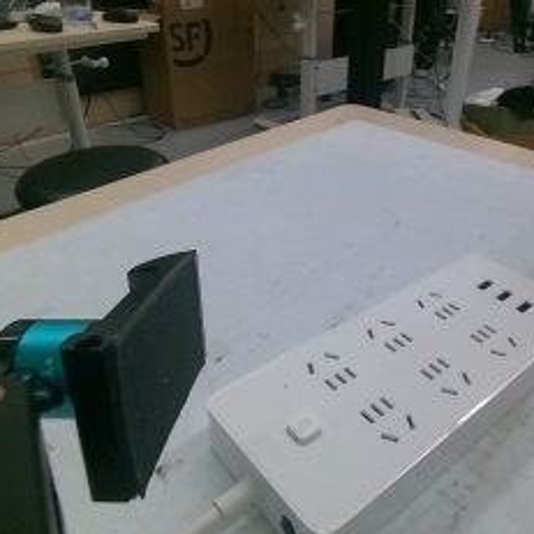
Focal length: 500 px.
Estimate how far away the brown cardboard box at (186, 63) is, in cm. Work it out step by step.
Real size ≈ 57.6 cm
Edges: (142, 65), (253, 62)
Apparent size = √((253 − 142)² + (65 − 62)²) = 111 px
Distance = focal length × real size ÷ apparent size = 500 × 57.6 ÷ 111 = 259.5 cm
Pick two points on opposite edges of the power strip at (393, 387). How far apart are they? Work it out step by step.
Real size ≈ 8.9 cm
Edges: (342, 324), (452, 461)
Apparent size = √((452 − 342)² + (461 − 324)²) = 176 px
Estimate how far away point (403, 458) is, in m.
0.210
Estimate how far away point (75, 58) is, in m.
1.700
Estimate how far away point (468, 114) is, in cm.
233.6
